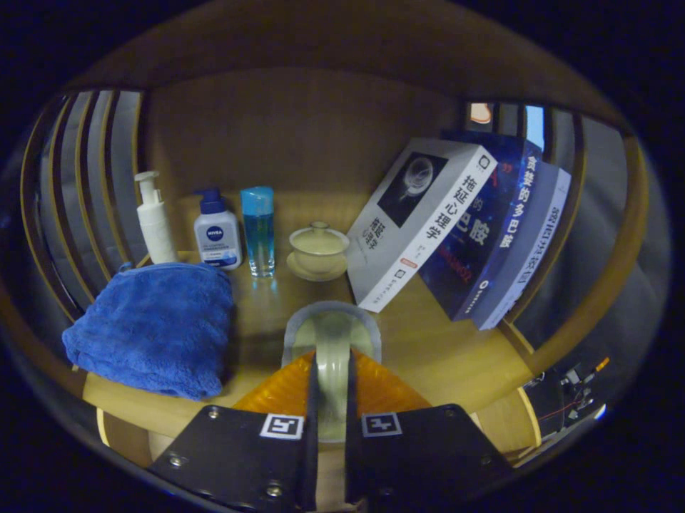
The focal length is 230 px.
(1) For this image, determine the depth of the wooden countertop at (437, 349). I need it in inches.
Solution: 9.1 in, roughly.
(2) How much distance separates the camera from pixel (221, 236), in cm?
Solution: The depth is 28.7 cm.
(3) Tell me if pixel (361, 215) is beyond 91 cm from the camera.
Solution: No
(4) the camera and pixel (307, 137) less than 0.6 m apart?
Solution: Yes
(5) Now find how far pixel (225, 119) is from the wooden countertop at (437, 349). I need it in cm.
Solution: Somewhere around 44.4 cm.
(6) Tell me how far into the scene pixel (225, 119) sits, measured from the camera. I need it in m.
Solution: I'd say 0.248 m.
